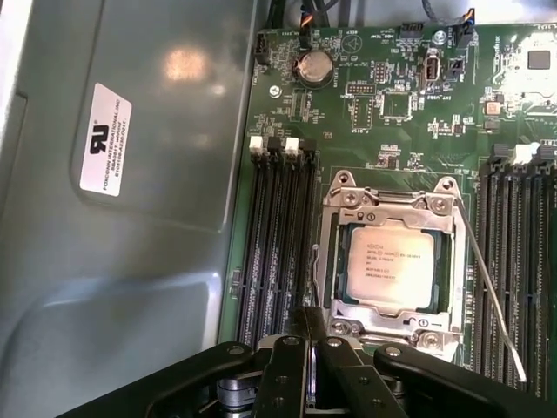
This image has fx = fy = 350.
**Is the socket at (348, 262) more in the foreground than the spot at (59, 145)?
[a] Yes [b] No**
b

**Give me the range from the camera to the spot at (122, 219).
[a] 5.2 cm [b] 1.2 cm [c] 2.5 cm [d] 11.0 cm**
d

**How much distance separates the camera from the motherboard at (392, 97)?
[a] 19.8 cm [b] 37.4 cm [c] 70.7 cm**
a

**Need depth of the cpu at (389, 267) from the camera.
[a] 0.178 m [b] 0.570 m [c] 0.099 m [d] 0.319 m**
a

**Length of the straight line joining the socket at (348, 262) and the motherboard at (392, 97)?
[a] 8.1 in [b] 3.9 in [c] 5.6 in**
b

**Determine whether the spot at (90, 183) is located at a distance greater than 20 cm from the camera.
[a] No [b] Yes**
a

